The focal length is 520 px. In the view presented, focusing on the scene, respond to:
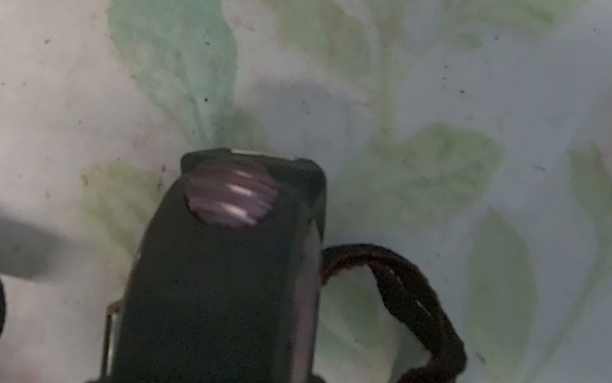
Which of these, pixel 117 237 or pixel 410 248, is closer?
pixel 117 237

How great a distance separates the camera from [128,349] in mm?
83

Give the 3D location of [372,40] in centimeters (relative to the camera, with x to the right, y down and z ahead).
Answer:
(1.8, -4.0, 15.2)

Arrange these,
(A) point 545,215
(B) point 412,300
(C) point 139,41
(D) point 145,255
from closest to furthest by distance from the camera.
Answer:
(D) point 145,255 < (C) point 139,41 < (B) point 412,300 < (A) point 545,215

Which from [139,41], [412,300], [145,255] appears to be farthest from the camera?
[412,300]

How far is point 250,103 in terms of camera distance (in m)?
0.14

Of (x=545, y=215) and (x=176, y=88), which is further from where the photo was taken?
(x=545, y=215)

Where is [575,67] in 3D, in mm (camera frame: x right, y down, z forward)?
(82, -38, 184)

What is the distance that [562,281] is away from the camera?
19.0 cm

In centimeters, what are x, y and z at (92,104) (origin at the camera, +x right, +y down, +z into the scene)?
(-5.3, -1.9, 12.1)

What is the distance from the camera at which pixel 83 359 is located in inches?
5.05

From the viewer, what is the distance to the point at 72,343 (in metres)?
0.13

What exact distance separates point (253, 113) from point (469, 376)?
9.8cm

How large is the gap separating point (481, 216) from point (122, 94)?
11.2 cm

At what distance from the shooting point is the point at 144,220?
13.0 cm

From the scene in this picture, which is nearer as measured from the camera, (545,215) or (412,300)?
(412,300)

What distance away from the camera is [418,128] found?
0.16 metres

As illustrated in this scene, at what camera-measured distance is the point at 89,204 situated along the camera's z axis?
0.406 feet

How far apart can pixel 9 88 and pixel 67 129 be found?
0.054 ft

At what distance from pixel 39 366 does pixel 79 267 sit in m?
0.02

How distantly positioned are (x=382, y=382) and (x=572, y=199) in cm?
8.1

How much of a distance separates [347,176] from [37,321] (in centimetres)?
8.9

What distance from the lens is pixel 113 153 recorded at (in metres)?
0.12
